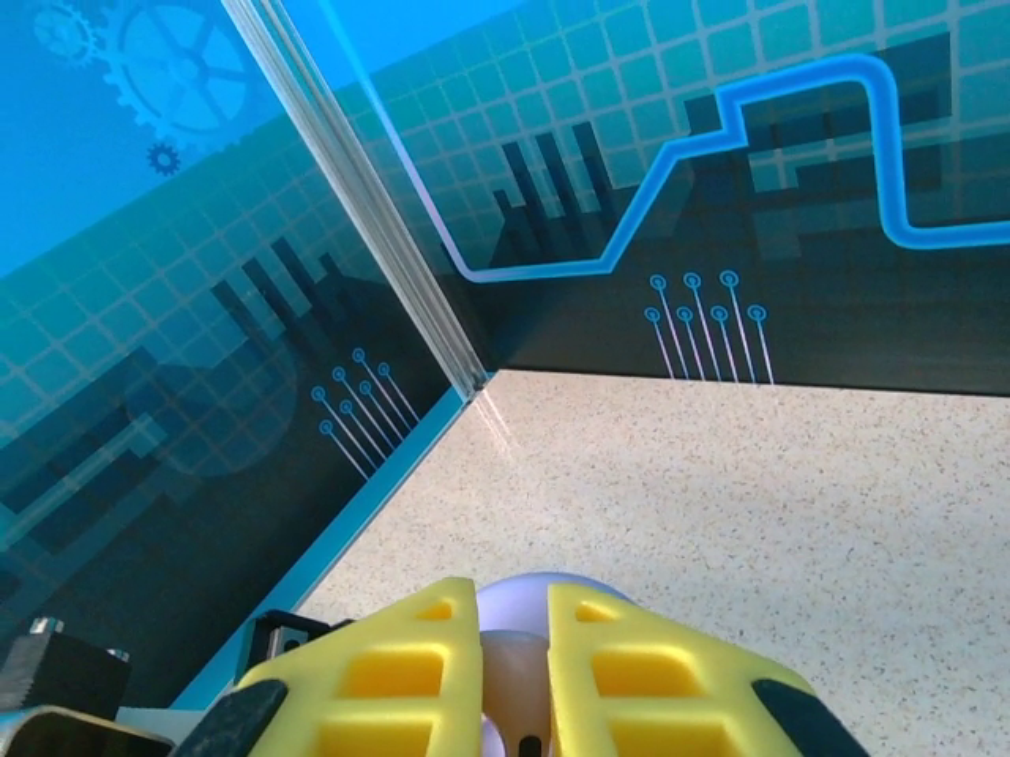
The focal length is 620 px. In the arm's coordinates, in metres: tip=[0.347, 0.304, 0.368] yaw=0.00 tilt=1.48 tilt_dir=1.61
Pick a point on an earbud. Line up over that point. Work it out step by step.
Earbud: at (519, 683)
Going straight down, the gripper lands: below the picture
Error right in the picture ~ 0.001 m
Error up in the picture ~ -0.011 m (measured parallel to the ground, though from here the point appears above the landing spot)
Picture right, in the arm's axes = (cos(yaw), sin(yaw)) = (cos(0.00), sin(0.00)) = (1.000, 0.000)
Picture up, in the arm's axes = (-sin(yaw), cos(yaw)) = (0.000, 1.000)
Move = error right * picture right + error up * picture up = 0.001 * (1.000, 0.000) + (-0.011) * (0.000, 1.000) = (0.001, -0.011) m
New position = tip + move = (0.347, 0.304) + (0.001, -0.011) = (0.348, 0.293) m
Distance to move = sqrt(0.001**2 + (-0.011)**2) = 0.011 m
Already lined up (within 0.02 m)? 0.011 < 0.02, so yes
